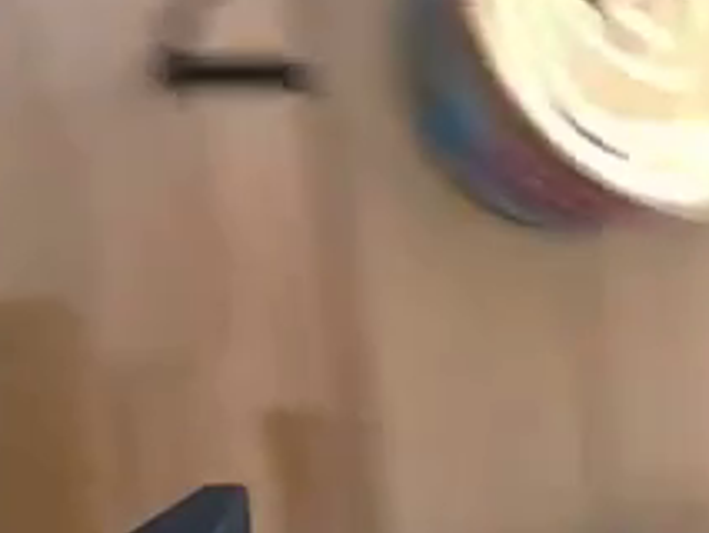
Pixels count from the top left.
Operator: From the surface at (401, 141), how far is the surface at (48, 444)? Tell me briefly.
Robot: Around 16.7 cm.
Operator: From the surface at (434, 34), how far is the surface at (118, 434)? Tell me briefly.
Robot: Around 18.3 cm.
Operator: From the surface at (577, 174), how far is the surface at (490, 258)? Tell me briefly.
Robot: Around 3.4 cm.
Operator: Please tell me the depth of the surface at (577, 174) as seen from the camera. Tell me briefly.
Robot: Close to 21.0 cm.
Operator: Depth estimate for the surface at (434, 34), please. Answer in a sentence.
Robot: That's 22.2 cm.
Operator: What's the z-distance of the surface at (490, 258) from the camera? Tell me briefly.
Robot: Looks like 23.7 cm.
